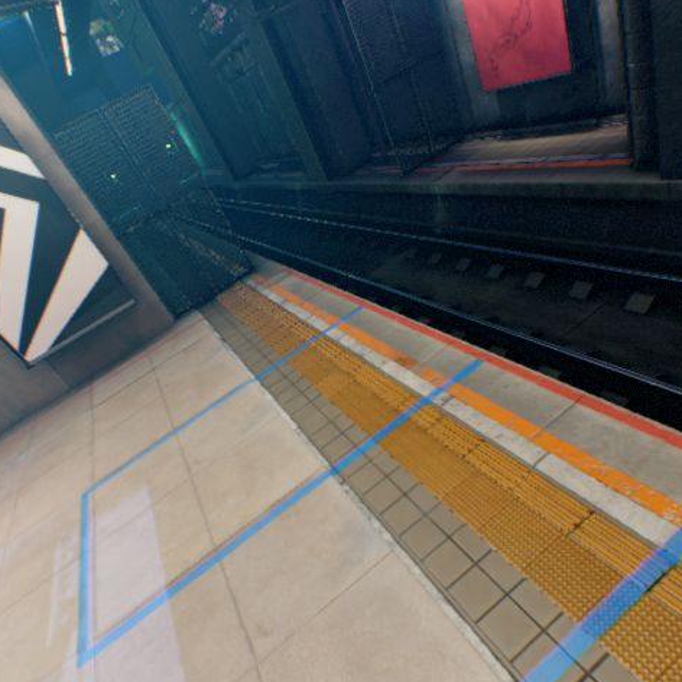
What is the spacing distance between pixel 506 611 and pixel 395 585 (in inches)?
36.0

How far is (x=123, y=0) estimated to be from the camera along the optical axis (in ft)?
116

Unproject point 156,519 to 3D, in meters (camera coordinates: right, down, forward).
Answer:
(-2.42, 2.35, 5.90)

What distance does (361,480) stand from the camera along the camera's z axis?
16.6ft

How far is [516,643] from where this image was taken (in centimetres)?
323

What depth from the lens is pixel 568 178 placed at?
9328 millimetres

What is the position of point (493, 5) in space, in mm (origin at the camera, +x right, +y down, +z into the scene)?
(3386, -7469, 10788)

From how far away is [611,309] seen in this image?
7.59m

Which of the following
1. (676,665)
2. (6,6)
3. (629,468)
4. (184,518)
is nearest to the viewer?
(676,665)

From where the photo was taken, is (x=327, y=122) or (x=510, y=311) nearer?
(x=510, y=311)

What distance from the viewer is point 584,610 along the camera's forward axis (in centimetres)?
324

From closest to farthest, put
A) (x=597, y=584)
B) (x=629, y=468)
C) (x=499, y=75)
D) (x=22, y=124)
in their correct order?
(x=597, y=584)
(x=629, y=468)
(x=22, y=124)
(x=499, y=75)

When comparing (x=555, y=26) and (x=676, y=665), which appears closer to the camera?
(x=676, y=665)

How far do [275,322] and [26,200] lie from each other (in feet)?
18.0

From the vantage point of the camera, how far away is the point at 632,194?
8.23 metres

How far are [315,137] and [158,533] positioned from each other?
15541 millimetres

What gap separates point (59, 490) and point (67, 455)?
1079 mm

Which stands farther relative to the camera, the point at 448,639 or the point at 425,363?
the point at 425,363

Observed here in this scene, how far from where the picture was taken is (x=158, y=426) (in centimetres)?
791

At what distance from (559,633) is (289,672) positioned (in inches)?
83.1

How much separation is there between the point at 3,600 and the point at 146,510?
2131 mm

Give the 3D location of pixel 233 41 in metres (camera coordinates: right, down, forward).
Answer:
(-5.81, -16.00, 25.39)

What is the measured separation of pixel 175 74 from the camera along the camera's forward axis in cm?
2680
